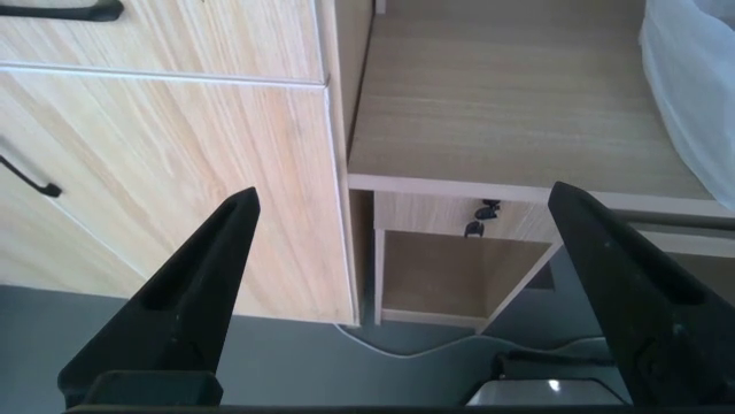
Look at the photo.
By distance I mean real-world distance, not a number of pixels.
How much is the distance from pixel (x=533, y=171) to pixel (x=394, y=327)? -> roughly 72.7cm
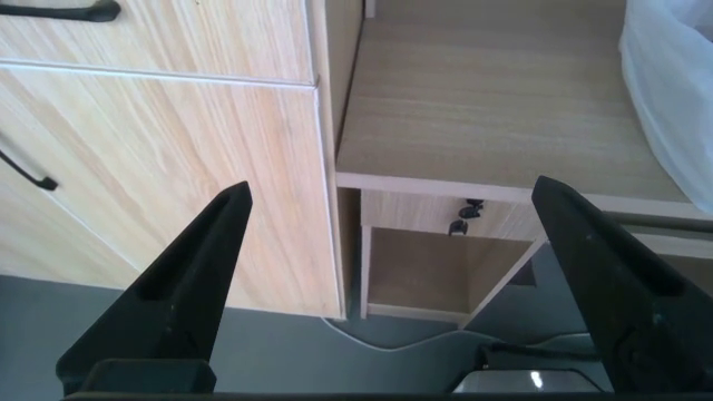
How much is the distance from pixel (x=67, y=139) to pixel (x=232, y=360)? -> roughly 73.4cm
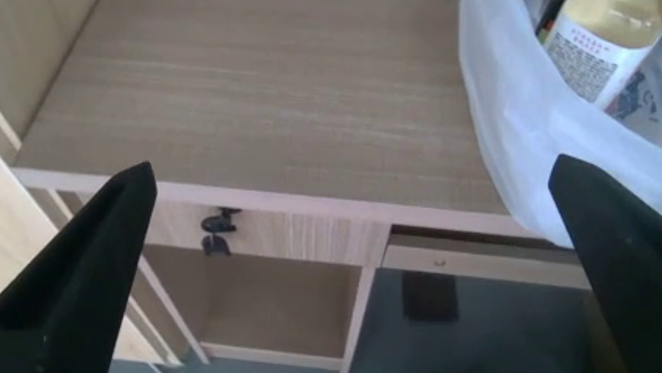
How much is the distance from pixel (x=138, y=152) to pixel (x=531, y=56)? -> roughly 30.5cm
